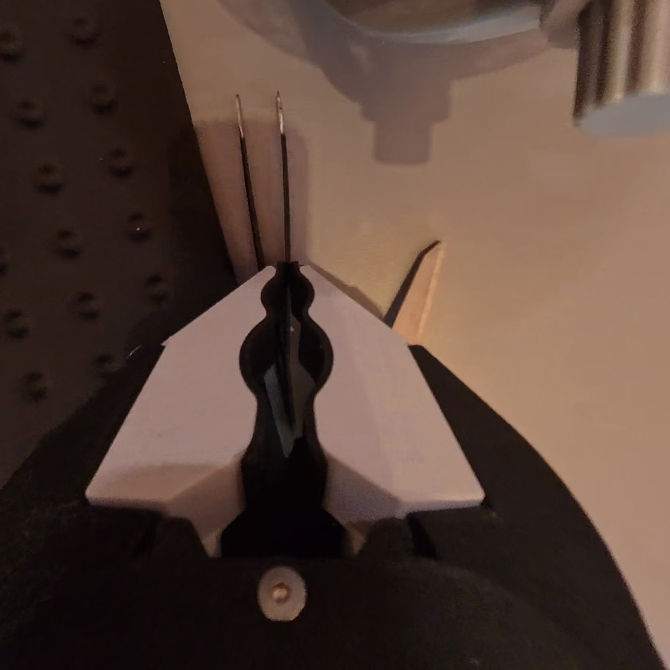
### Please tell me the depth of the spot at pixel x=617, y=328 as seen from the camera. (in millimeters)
About 169 mm from the camera.

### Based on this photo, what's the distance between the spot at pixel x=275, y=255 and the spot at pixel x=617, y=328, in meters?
Best guess: 0.130 m.

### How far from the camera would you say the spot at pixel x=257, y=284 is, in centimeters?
About 11.5 cm.

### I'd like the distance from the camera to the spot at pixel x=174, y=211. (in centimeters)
It's 13.3 cm away.

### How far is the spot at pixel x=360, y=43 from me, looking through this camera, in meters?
I'd estimate 0.144 m.

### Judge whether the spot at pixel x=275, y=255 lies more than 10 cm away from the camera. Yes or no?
yes

